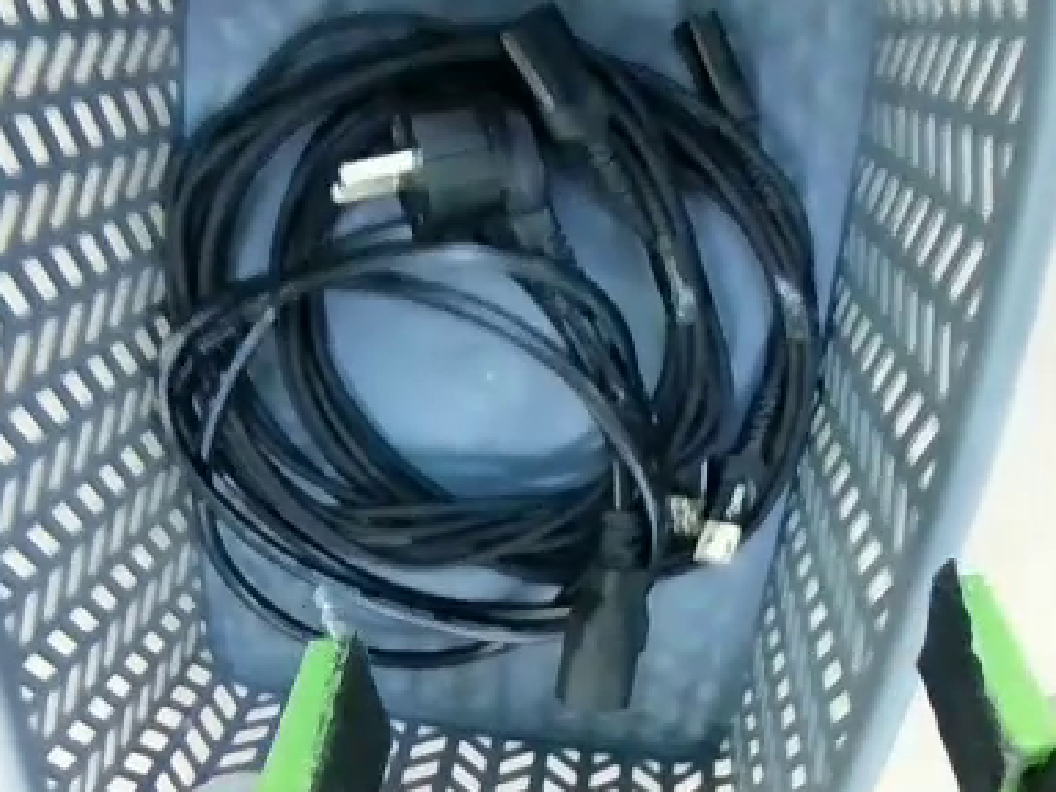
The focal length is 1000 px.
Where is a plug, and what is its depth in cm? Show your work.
Pixel: (606, 622)
Edges: (585, 711), (637, 520)
Size in the image = √((637 - 585)² + (711 - 520)²) = 198 px
Real size ≈ 5.9 cm
Depth = focal length · real size / size in the image = 1000 · 5.9 / 198 = 29.8 cm
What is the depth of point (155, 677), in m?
0.332
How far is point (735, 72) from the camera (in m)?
0.250
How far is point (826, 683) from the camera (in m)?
0.240
